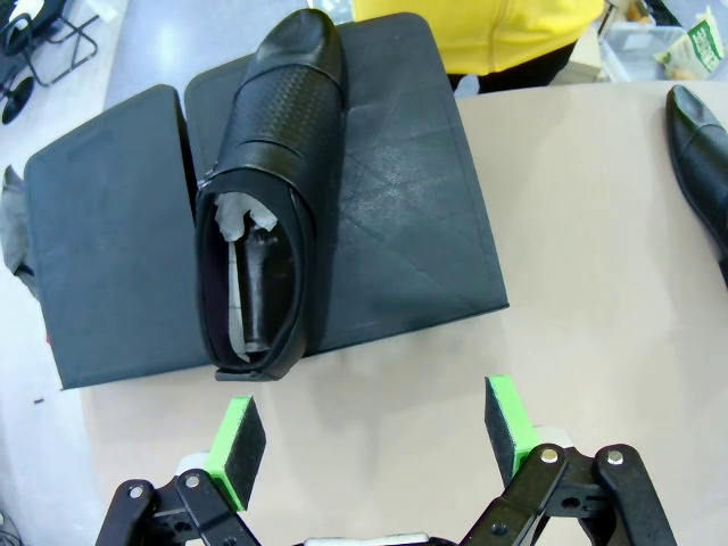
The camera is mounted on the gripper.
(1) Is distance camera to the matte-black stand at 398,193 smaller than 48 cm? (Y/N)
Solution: Y
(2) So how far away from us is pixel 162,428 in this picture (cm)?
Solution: approximately 38.3 cm
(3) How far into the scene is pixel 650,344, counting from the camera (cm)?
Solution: approximately 33.2 cm
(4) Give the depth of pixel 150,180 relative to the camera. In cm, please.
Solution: approximately 31.3 cm
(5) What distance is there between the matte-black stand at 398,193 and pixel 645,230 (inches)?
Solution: approximately 10.4 in
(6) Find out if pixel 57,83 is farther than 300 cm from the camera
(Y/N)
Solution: N
